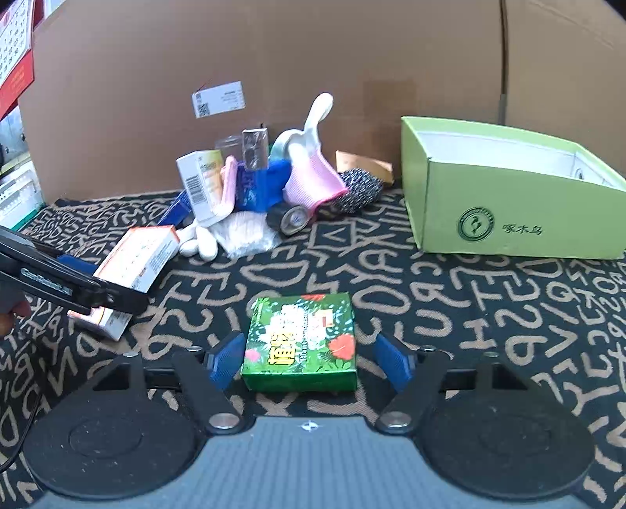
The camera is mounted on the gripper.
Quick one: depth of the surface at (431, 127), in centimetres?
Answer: 31.2
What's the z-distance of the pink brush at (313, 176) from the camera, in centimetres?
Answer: 29.8
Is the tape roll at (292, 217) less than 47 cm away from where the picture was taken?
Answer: Yep
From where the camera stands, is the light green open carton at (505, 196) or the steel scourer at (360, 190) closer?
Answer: light green open carton
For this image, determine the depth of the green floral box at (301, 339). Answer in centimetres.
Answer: 13.3
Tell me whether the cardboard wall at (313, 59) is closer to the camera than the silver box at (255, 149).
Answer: Nope
